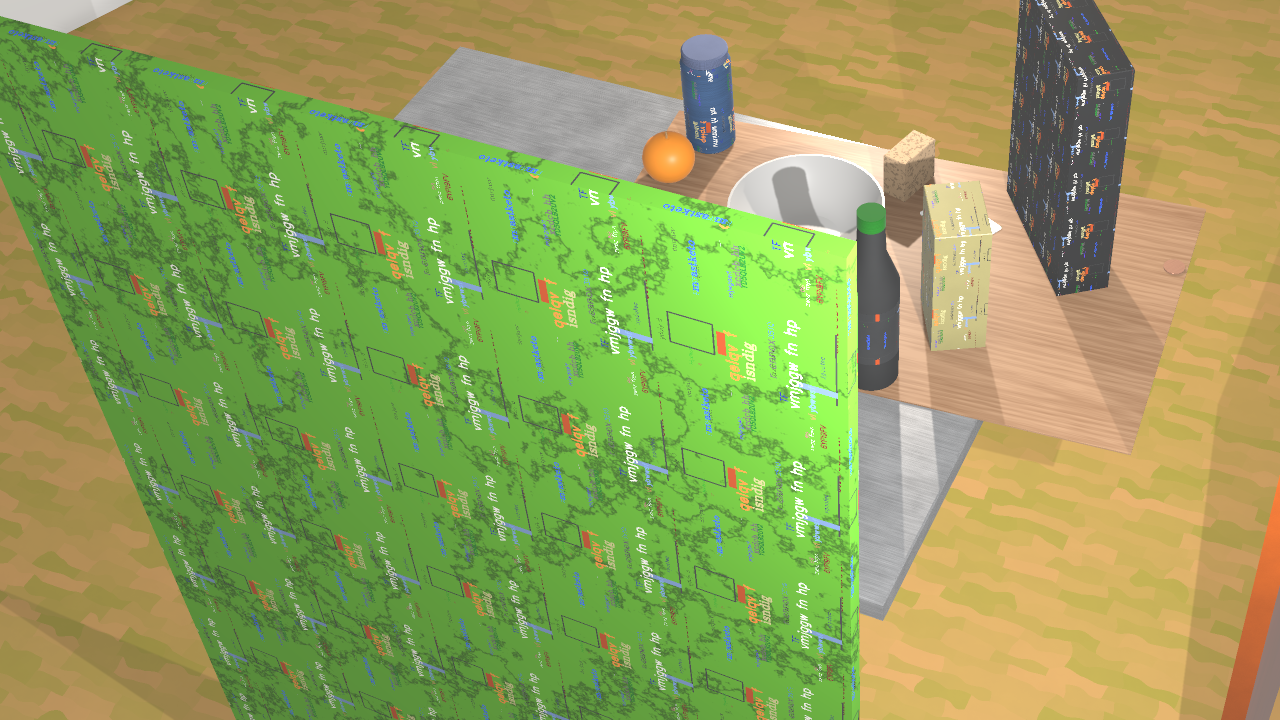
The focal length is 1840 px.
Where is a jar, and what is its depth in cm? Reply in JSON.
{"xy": [707, 93], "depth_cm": 224.0}
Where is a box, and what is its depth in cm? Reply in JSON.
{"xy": [955, 265], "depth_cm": 194.8}
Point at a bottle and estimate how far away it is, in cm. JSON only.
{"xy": [876, 301], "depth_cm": 191.0}
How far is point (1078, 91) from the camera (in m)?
1.878
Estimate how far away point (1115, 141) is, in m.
1.933
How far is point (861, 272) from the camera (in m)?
1.899
